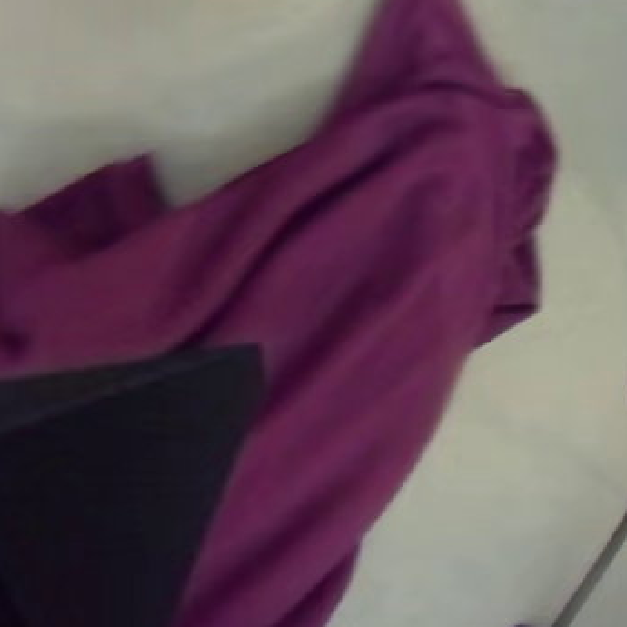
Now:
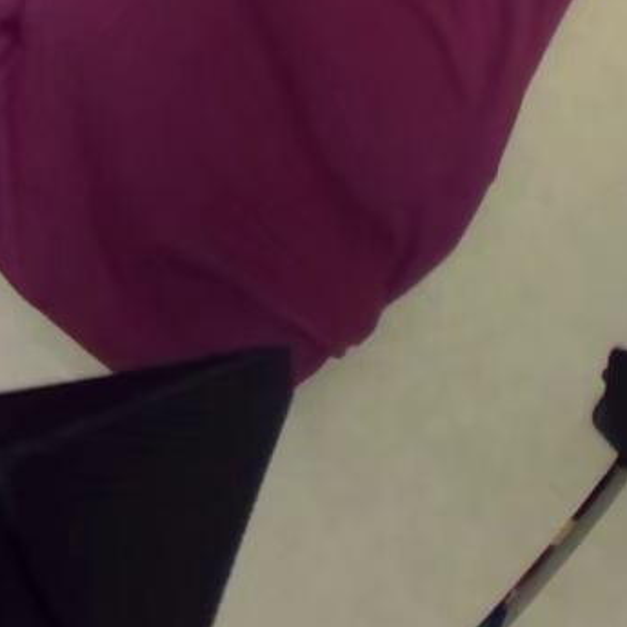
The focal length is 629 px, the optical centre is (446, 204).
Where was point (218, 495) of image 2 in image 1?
on the gripper
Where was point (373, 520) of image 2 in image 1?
out of view
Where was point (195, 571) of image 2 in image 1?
on the gripper
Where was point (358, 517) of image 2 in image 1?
out of view
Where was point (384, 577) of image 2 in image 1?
out of view
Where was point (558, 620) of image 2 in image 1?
out of view
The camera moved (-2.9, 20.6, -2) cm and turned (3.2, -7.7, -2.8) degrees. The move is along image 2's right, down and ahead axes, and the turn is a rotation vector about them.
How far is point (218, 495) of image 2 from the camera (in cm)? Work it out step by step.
In image 1: it moves with the camera, so can't triangulate
Depth ~ 8.5 cm
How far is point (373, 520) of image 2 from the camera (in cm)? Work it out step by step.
In image 1: out of view, so can't triangulate
Depth ~ 26.1 cm
